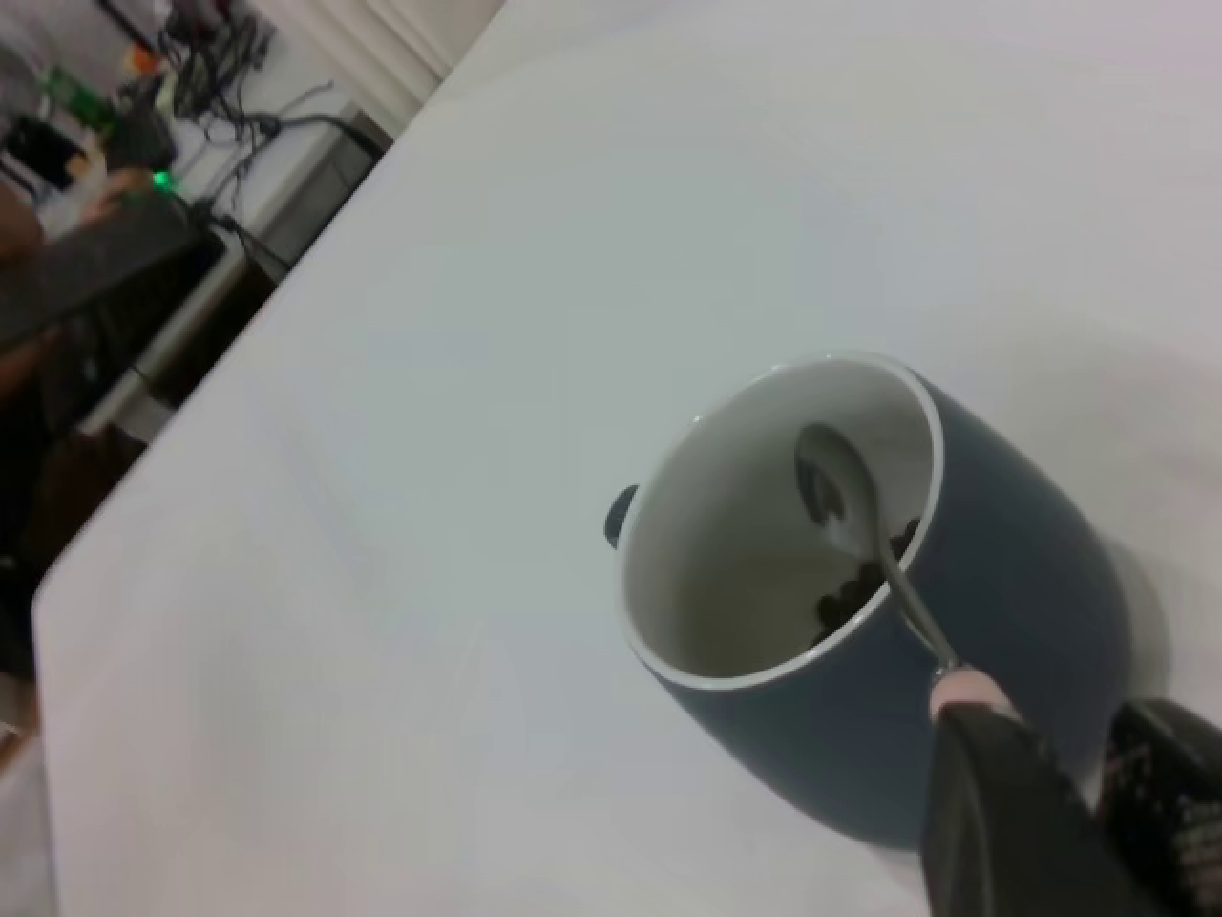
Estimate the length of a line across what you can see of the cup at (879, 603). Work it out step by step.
Physical size ≈ 8.4 cm
Opposite edges: (733, 754), (1022, 457)
Apparent size = sqrt((1022 - 733)^2 + (754 - 457)^2) = 414 px
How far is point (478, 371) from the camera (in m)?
0.534
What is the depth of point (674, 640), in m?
0.243
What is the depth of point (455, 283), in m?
0.599
